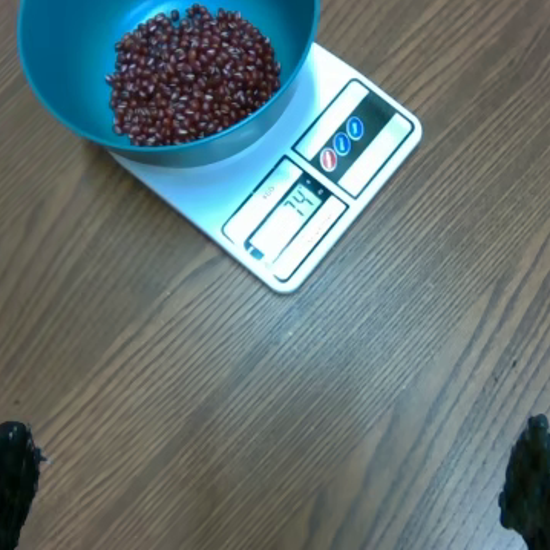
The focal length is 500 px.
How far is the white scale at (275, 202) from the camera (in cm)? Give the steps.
Real span ≈ 15.1 cm
Edge pixels: (201, 228), (341, 60)
Apparent span = √((341 - 201)² + (228 - 60)²) = 219 px
Depth = focal length × real span / apparent span = 500 × 15.1 / 219 = 34.5 cm
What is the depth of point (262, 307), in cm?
33.4
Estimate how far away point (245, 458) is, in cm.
31.6
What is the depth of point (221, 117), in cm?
30.9
